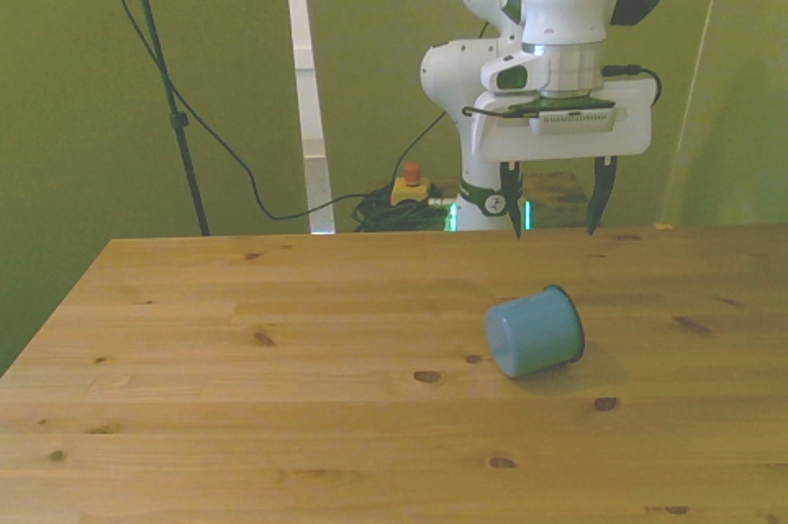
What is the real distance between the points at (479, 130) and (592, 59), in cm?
13.3
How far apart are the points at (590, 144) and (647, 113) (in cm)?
6.6
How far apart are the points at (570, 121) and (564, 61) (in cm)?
7.6
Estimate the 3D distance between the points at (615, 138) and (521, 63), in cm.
13.6
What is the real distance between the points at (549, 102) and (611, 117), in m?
0.07
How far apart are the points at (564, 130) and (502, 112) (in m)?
0.07
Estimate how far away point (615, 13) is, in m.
0.72
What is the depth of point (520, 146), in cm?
71.6
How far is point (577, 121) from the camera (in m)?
0.70
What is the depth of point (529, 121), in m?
0.71
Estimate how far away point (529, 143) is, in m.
0.71
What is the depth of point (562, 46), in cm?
65.8
